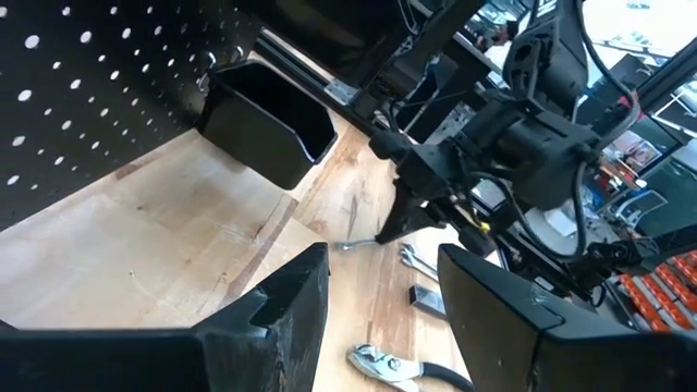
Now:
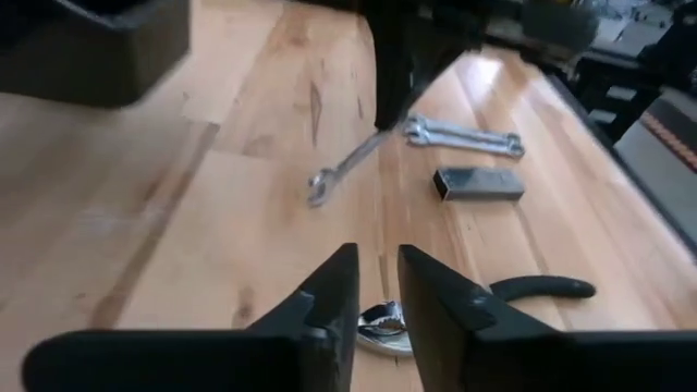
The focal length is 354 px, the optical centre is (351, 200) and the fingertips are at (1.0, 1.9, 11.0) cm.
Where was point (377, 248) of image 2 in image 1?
[368, 316]
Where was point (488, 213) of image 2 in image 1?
[432, 323]
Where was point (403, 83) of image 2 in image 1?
[399, 227]
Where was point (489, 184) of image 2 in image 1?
[439, 306]
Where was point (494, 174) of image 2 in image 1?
[442, 301]
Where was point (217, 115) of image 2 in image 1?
[298, 195]
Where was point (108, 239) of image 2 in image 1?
[237, 247]
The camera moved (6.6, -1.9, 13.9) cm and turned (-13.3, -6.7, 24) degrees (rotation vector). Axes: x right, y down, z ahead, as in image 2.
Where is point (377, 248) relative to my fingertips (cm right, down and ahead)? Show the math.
Match in image 1: (368, 316)
Lens distortion: small
Corrected for the turn = (368, 316) rotated by (13.3, 6.7, -24) degrees = (435, 209)
Shift in x = 435 - 377 = 58 px
Pixels from centre = 435 - 351 = 84 px
Depth = (focal length · move right - pixels from centre · move ahead) / shift = (354 · 6.6 - 84 · 13.9) / 58 = (2336.4 - 1167.6) / 58 = 1168.8 / 58 = 20.2 cm
Right of the camera = (x - centre x) · depth / focal length = (377 - 351) · 20.2 / 354 = 1.5 cm
Down from the camera = (y - centre y) · depth / focal length = (248 - 200) · 20.2 / 354 = 2.7 cm
From the fingertips = (right, down, depth) - fingertips = (1.5, 2.7, 20.2) - (1.0, 1.9, 11.0) = (0.5, 0.8, 9.2) cm
Between the fingers? no
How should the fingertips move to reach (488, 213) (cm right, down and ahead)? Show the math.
Match in image 1: (432, 323)
Lens distortion: small
Corrected for the turn = (432, 323) rotated by (13.3, 6.7, -24) degrees = (499, 190)
Shift in y = 190 - 213 = -23 px
Pixels from centre = 190 - 200 = -10 px
Depth = (focal length · move down - pixels from centre · move ahead) / shift = (354 · (-1.9) - (-10) · 13.9) / (-23) = (-672.6 - (-139)) / (-23) = -533.6 / (-23) = 23.2 cm
Right of the camera = (x - centre x) · depth / focal length = (488 - 351) · 23.2 / 354 = 9.0 cm
Down from the camera = (y - centre y) · depth / focal length = (213 - 200) · 23.2 / 354 = 0.9 cm
From the fingertips = (right, down, depth) - fingertips = (9.0, 0.9, 23.2) - (1.0, 1.9, 11.0) = (8.0, -1.0, 12.2) cm
Between the fingers? no
